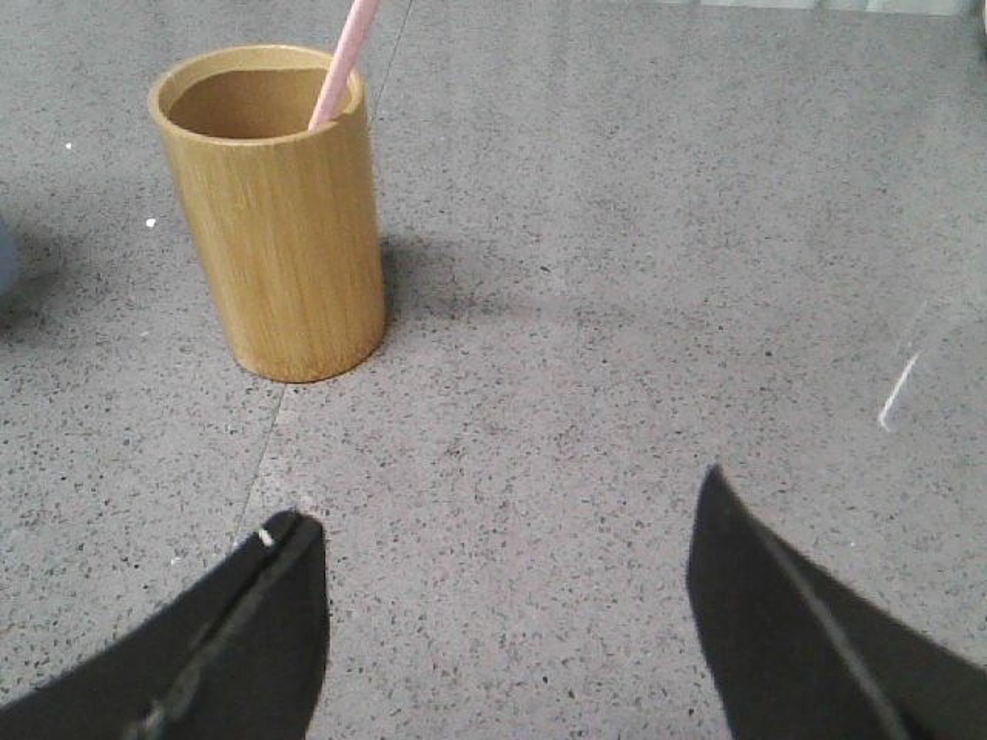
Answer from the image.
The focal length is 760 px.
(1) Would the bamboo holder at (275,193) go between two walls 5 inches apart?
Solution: yes
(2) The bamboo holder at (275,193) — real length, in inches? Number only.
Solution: 5.9
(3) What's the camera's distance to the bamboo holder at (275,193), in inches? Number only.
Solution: 11.4
